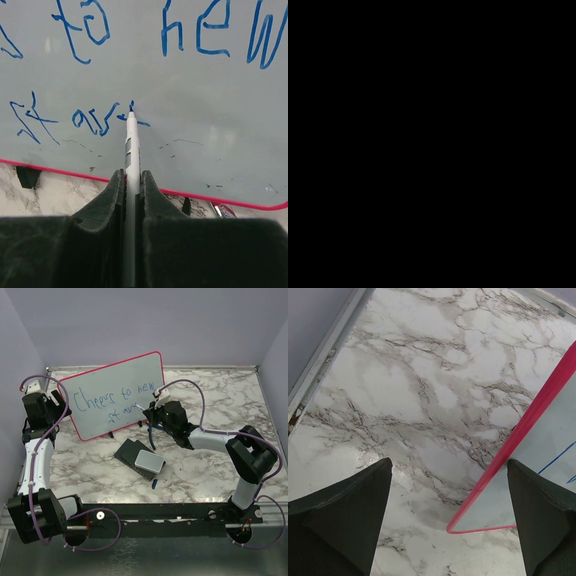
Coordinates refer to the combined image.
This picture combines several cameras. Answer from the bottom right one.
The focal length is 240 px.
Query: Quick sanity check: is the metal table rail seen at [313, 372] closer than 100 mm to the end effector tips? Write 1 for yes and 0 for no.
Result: 0
